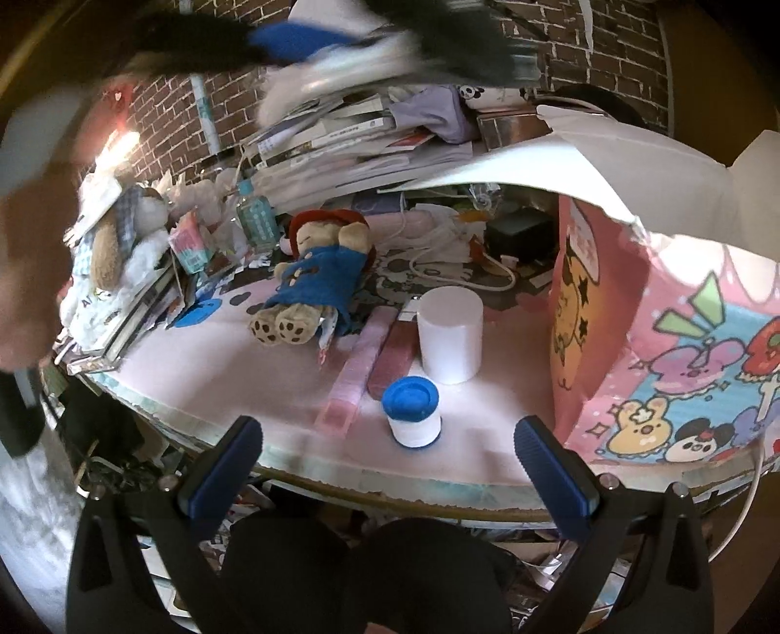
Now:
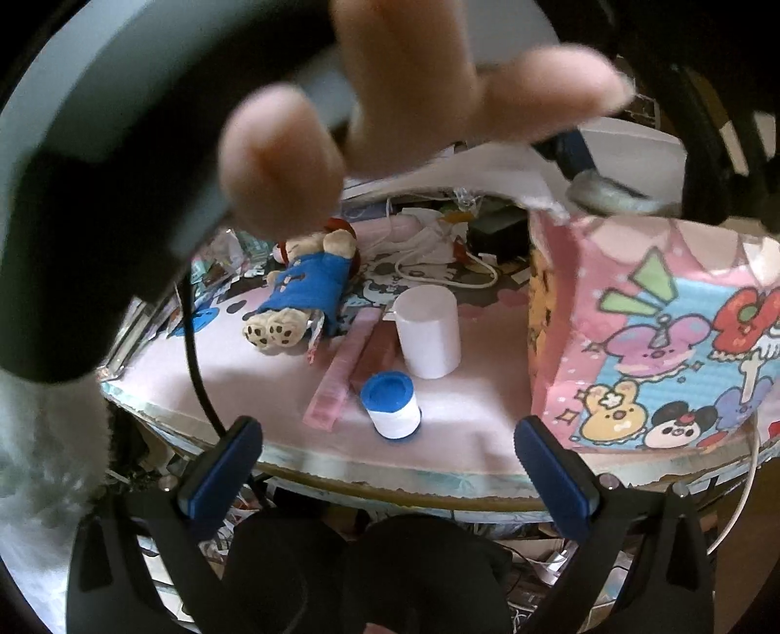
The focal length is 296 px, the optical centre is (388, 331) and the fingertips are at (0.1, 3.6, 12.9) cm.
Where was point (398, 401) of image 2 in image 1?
[423, 409]
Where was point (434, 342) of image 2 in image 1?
[457, 347]
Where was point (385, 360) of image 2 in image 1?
[403, 363]
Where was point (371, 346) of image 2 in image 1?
[388, 347]
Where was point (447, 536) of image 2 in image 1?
[450, 540]
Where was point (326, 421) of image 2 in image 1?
[340, 427]
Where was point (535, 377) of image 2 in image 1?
[562, 388]
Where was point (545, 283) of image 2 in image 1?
[582, 293]
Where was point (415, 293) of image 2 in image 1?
[438, 295]
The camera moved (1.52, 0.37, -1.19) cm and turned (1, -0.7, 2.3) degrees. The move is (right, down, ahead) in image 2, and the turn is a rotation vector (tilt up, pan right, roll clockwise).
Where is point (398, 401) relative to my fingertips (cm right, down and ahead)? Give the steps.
In image 1: (423, 409)
Lens distortion: small
Without the rotation = (423, 409) rotated by (-1, 0.7, -2.3) degrees = (430, 413)
Parallax in x = 430 - 398 = 32 px
Pixels from centre = 430 - 388 = 42 px
Depth = (focal length * move right - pixels from centre * move ahead) / parallax = (296 * 1.52 - 42 * (-1.19)) / 32 = (449.92 - (-49.98)) / 32 = 499.9 / 32 = 15.6 cm
Right of the camera = (x - centre x) * depth / focal length = (398 - 388) * 15.6 / 296 = 0.5 cm
Down from the camera = (y - centre y) * depth / focal length = (401 - 331) * 15.6 / 296 = 3.7 cm
Offset = (right, down, depth) - fingertips = (0.5, 3.7, 15.6) - (0.1, 3.6, 12.9) = (0.4, 0.1, 2.7) cm
If I closed now, would that point be between the fingertips? no
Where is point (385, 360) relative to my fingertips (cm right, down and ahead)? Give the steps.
In image 1: (403, 363)
Lens distortion: small
Without the rotation = (403, 363) rotated by (-1, 0.7, -2.3) degrees = (408, 368)
Parallax in x = 408 - 385 = 23 px
Pixels from centre = 408 - 388 = 20 px
Depth = (focal length * move right - pixels from centre * move ahead) / parallax = (296 * 1.52 - 20 * (-1.19)) / 23 = (449.92 - (-23.8)) / 23 = 473.72 / 23 = 20.6 cm
Right of the camera = (x - centre x) * depth / focal length = (385 - 388) * 20.6 / 296 = -0.2 cm
Down from the camera = (y - centre y) * depth / focal length = (360 - 331) * 20.6 / 296 = 2.0 cm
Offset = (right, down, depth) - fingertips = (-0.2, 2.0, 20.6) - (0.1, 3.6, 12.9) = (-0.3, -1.6, 7.7) cm
If I closed now, would that point be between the fingertips? no
